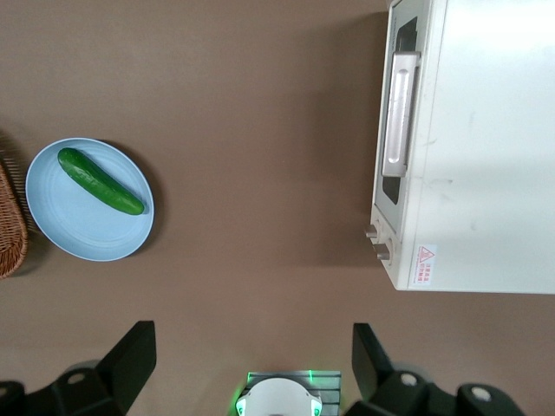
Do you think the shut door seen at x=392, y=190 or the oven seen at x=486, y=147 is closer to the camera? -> Between the shut door seen at x=392, y=190 and the oven seen at x=486, y=147, the one closer to the camera is the oven.
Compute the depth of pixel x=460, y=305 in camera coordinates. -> Relative to the camera, pixel x=460, y=305 sits at a depth of 65.4 centimetres.
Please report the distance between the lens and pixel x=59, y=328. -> In camera coordinates, pixel x=59, y=328 has a depth of 69.9 centimetres.
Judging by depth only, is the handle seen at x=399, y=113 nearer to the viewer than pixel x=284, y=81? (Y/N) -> Y.
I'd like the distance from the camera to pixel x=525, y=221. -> Pixel x=525, y=221 is at a depth of 38.0 centimetres.
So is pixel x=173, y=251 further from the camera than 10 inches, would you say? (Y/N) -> Y.
